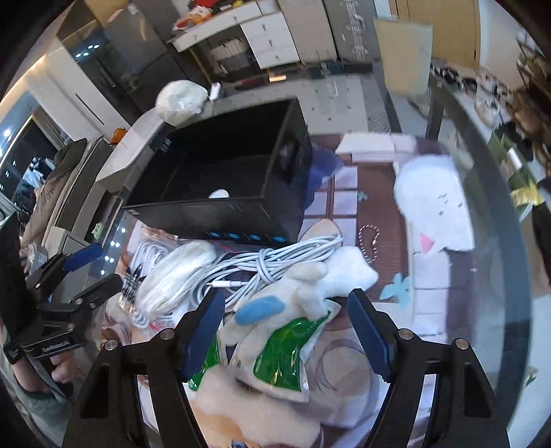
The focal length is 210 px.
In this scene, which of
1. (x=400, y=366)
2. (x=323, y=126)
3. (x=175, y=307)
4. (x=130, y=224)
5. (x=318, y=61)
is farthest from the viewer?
(x=318, y=61)

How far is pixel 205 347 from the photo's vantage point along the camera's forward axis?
7.8 centimetres

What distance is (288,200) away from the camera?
0.506 feet

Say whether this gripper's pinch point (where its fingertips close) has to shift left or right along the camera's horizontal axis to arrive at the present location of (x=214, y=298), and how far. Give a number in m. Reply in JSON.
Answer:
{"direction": "left", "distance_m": 0.037}

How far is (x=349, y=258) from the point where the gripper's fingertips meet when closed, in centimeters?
5.1

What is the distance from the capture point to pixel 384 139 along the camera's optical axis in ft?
0.673

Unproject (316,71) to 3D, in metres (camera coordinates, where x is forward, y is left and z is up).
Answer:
(1.225, -0.235, 1.272)

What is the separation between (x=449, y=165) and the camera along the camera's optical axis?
6.56 inches

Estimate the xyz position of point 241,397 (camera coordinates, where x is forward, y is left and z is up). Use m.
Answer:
(0.115, 0.031, -0.111)

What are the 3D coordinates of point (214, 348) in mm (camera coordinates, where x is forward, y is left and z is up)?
(159, 62, -95)

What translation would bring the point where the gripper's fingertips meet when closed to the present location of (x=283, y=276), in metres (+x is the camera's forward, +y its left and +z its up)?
(0.015, 0.003, 0.010)

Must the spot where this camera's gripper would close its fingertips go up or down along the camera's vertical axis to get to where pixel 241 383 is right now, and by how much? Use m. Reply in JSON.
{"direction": "down", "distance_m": 0.074}

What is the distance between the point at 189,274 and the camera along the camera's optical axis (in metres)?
0.152

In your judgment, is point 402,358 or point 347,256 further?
point 347,256

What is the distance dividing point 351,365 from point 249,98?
1625 mm

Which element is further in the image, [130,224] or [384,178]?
[130,224]

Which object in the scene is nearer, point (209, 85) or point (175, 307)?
point (175, 307)

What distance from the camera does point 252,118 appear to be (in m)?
0.192

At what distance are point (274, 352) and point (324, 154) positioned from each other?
0.200 m

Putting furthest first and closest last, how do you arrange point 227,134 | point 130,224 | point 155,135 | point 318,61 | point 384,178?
1. point 318,61
2. point 155,135
3. point 130,224
4. point 227,134
5. point 384,178

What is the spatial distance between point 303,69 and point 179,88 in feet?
4.736

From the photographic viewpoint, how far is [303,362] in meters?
0.136

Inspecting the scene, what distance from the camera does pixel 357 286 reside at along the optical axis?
0.456 feet

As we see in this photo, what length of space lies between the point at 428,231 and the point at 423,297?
5.7cm

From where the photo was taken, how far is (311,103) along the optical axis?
1.018 metres

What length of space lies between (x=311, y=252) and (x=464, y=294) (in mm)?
134

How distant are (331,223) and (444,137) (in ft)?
2.989
